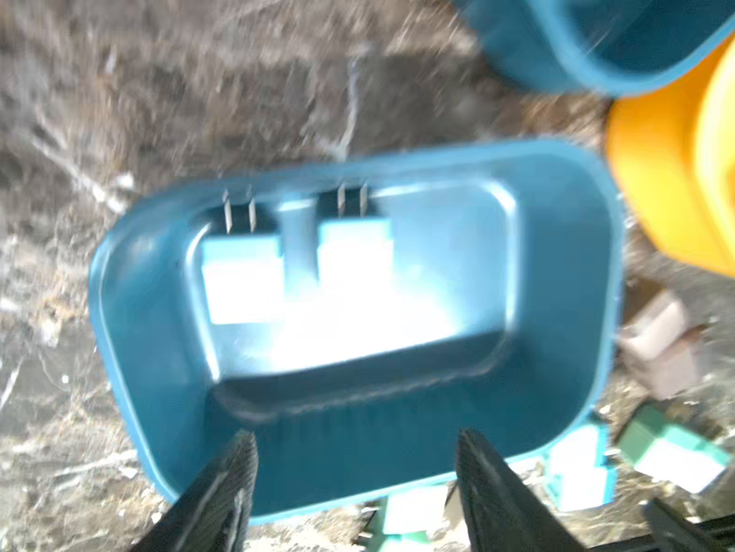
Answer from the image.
Question: how far is it the point at x=5, y=165 to the point at x=316, y=532
Answer in centimetres. Tell me briefly.
Answer: About 30.8 cm, straight-line.

Question: Checking: how far is the point at x=316, y=532 from my camera right now? Answer in centimetres. Answer in a sentence.
Answer: The point at x=316, y=532 sits about 25.5 cm away.

Question: From this vantage point, how far off is the point at x=198, y=231? Answer in centimetres. Answer in a sentence.
Answer: That's 17.0 cm.

Question: I'm wondering how far the point at x=198, y=231 is from the point at x=67, y=318. Answer in centimetres. Tell me briefly.
Answer: Roughly 9.4 cm in a straight line.

Question: Checking: how far is the point at x=67, y=318 from my camera right now? Answer in centimetres. Tell me briefly.
Answer: Approximately 17.4 cm.

